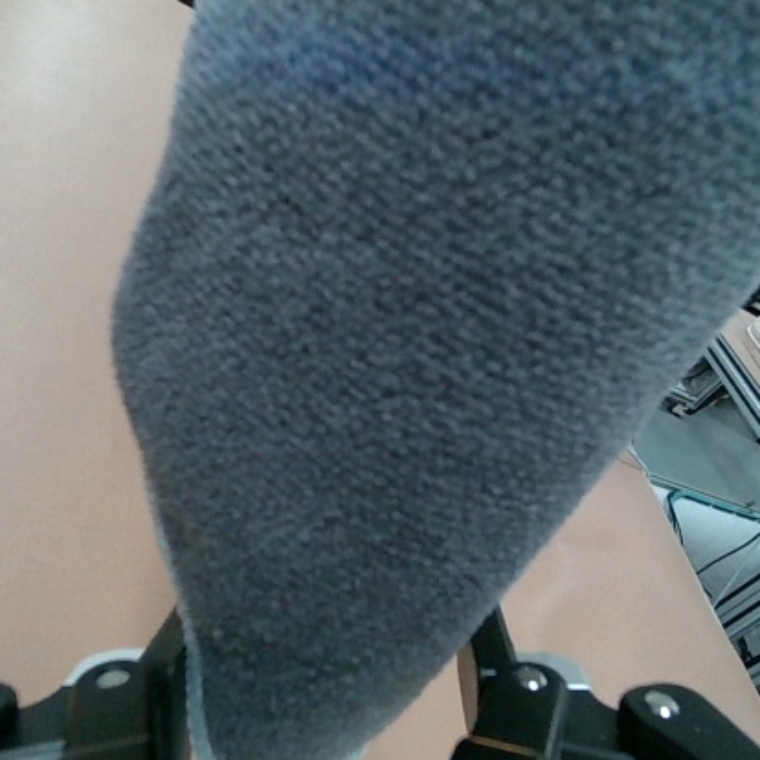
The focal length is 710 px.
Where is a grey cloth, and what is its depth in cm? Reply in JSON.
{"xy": [474, 300], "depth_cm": 8.5}
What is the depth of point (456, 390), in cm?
8.9
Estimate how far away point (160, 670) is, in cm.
11.9
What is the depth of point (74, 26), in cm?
102.4
